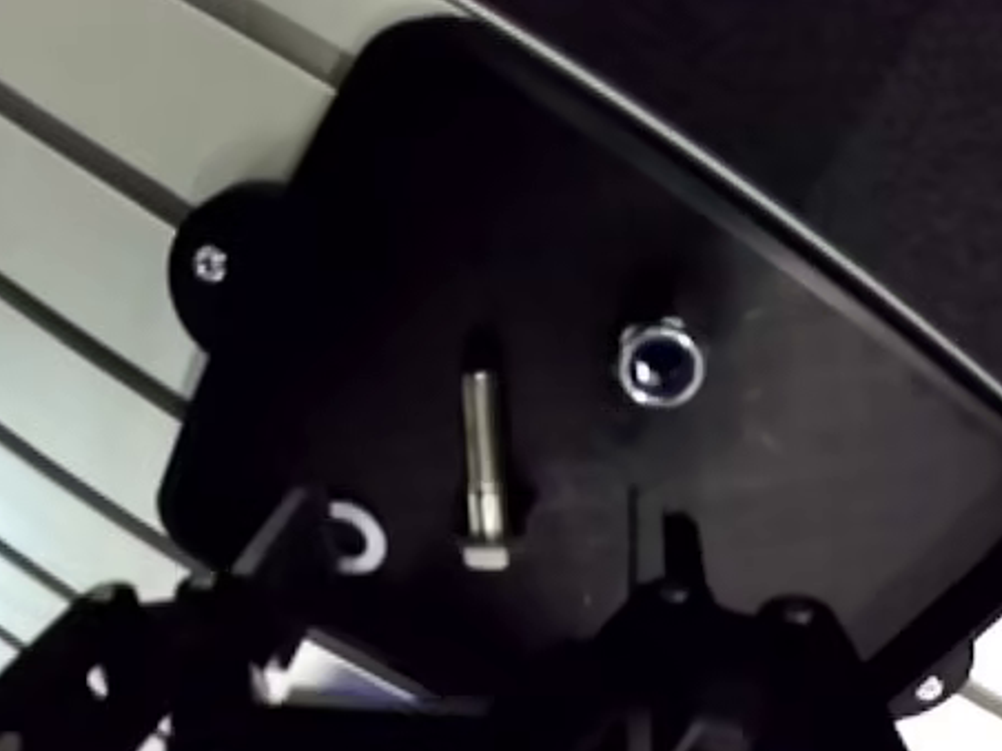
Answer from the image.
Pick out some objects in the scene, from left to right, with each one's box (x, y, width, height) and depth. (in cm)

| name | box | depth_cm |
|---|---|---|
| metal bolt | [193, 244, 35, 40] | 17.2 |
| metal bolt | [461, 370, 49, 202] | 19.2 |

